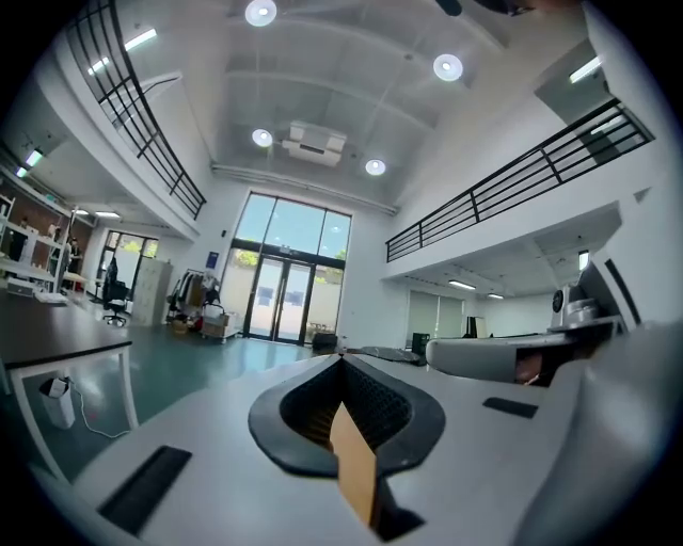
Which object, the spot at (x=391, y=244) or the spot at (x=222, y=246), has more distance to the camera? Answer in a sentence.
The spot at (x=391, y=244) sits farther back.
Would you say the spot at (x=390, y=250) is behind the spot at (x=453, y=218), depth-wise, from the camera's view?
yes
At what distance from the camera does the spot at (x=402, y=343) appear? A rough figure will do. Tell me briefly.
Roughly 4.5 meters.
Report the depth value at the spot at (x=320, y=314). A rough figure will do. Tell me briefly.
4.3 meters.
